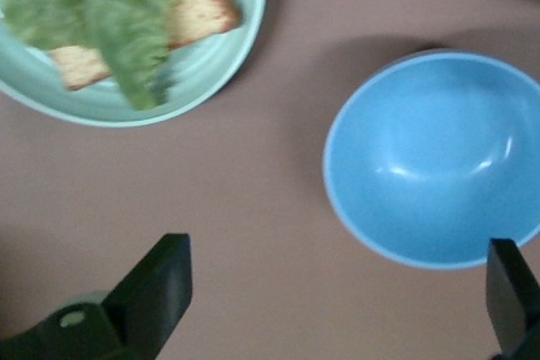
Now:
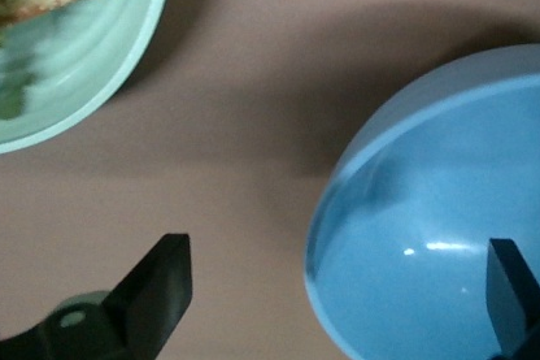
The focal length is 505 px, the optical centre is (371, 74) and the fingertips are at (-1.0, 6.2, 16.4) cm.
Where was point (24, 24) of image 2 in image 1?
[178, 50]
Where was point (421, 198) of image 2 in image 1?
[386, 141]
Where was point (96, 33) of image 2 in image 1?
[209, 56]
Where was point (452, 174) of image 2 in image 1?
[400, 124]
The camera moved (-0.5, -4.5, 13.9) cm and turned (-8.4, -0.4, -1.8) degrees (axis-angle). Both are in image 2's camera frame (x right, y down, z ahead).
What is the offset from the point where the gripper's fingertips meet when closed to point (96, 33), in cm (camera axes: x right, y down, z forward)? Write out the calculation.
Same point in image 1: (209, 56)
Lens distortion: small
Corrected for the turn = (209, 56) rotated by (8.4, 0.4, 1.8) degrees = (212, -24)
Disparity in x = 212 - 96 = 116 px
Pixels from centre = 212 - 371 = -159 px
Depth = (focal length * move right - pixels from centre * move ahead) / disparity = (505 * (-0.5) - (-159) * 13.9) / 116 = (-252.5 - (-2210.1)) / 116 = 1957.6 / 116 = 16.9 cm
Right of the camera = (x - centre x) * depth / focal length = (96 - 371) * 16.9 / 505 = -9.2 cm
Down from the camera = (y - centre y) * depth / focal length = (33 - 74) * 16.9 / 505 = -1.4 cm
Offset = (right, down, depth) - fingertips = (-9.2, -1.4, 16.9) - (-1.0, 6.2, 16.4) = (-8.2, -7.6, 0.5) cm
Between the fingers? no
